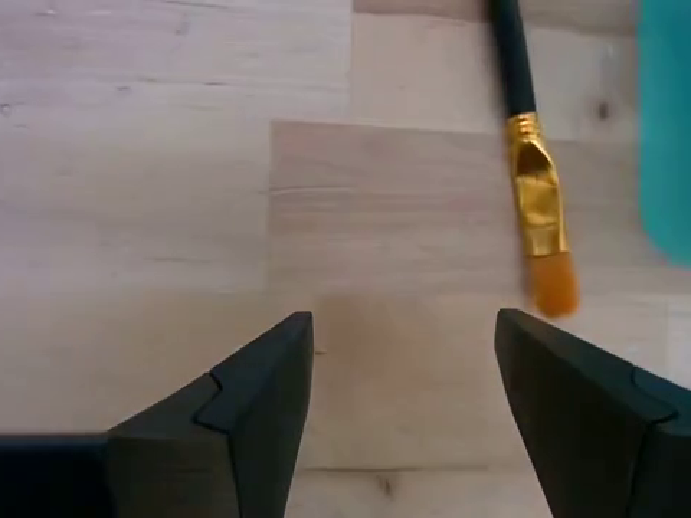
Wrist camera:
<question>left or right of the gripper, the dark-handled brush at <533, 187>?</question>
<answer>Confirmed: right.</answer>
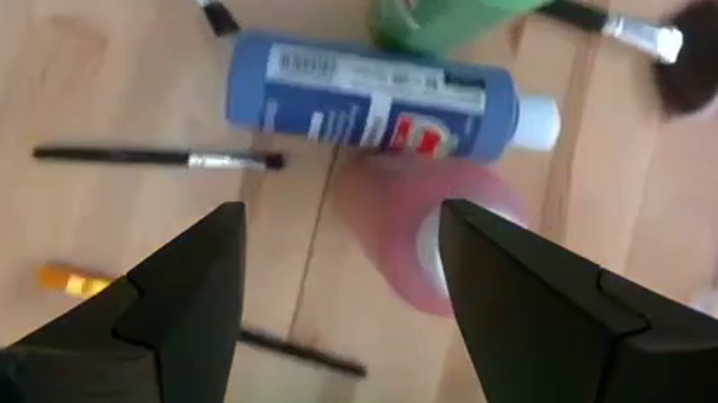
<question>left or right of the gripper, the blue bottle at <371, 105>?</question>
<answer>Confirmed: right.</answer>
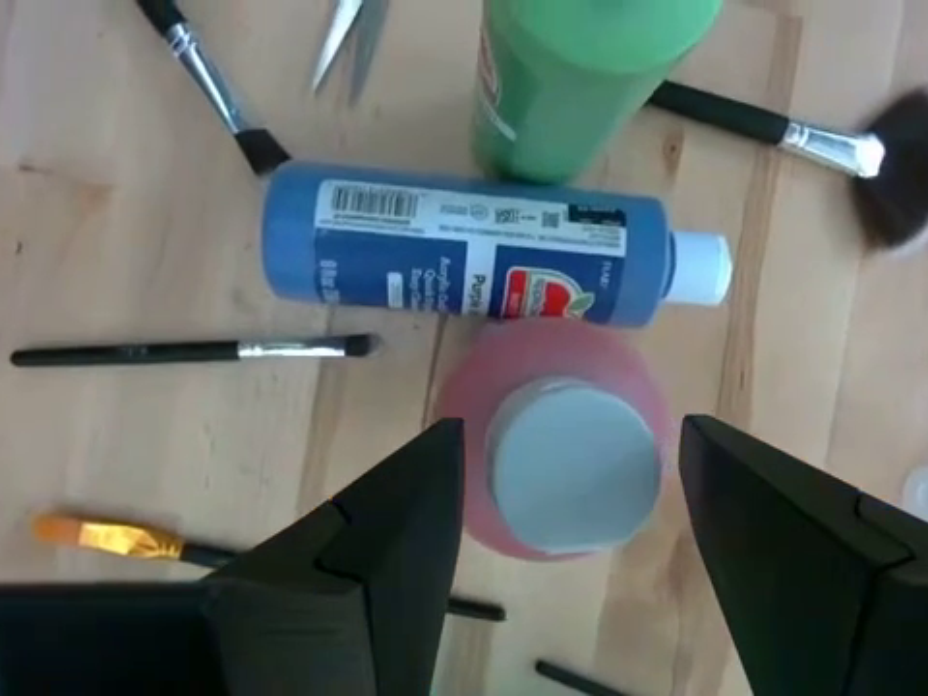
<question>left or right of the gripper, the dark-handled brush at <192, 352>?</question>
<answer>Confirmed: left.</answer>
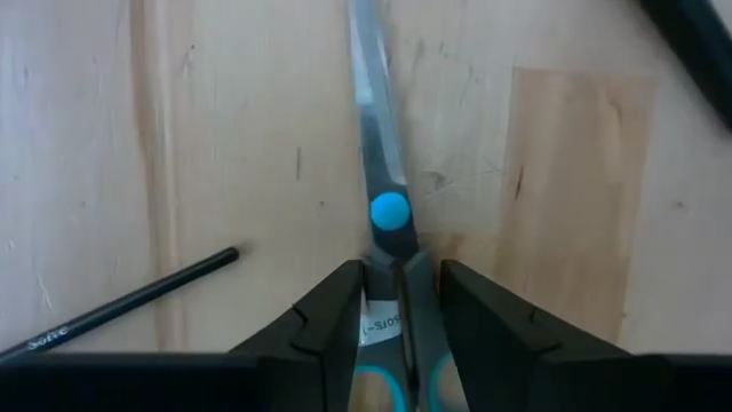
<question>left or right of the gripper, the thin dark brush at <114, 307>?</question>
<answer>Confirmed: left.</answer>
